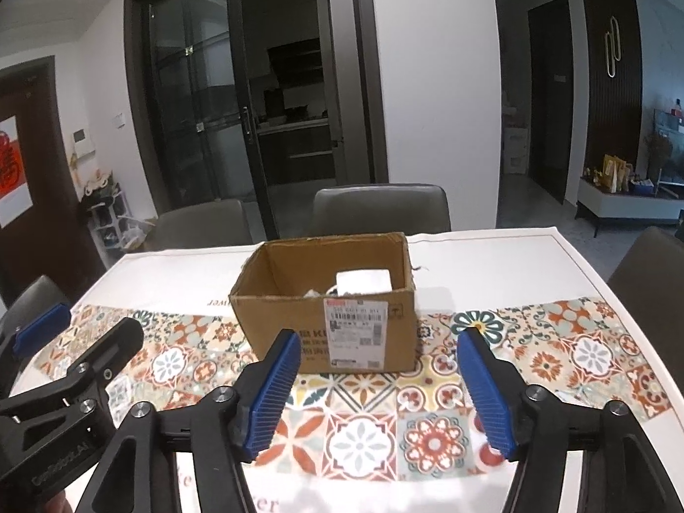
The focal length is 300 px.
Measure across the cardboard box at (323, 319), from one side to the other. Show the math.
Physical span ≈ 20.4 cm
Opposite edges: (319, 238), (326, 372)
Span in the image = √((326 - 319)² + (372 - 238)²) = 134 px
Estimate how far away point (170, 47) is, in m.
1.198
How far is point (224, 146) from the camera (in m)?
1.572
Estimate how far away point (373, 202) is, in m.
0.795
